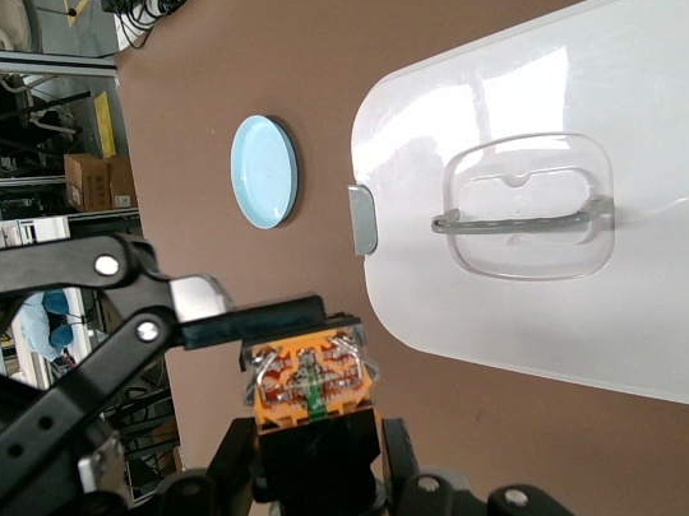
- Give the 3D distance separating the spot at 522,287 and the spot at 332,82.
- Estimated: 17.8 inches.
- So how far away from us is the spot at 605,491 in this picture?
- About 18.9 inches from the camera.
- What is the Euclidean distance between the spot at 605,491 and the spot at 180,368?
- Looks like 43.6 inches.
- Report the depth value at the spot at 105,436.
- Its depth is about 6.2 inches.
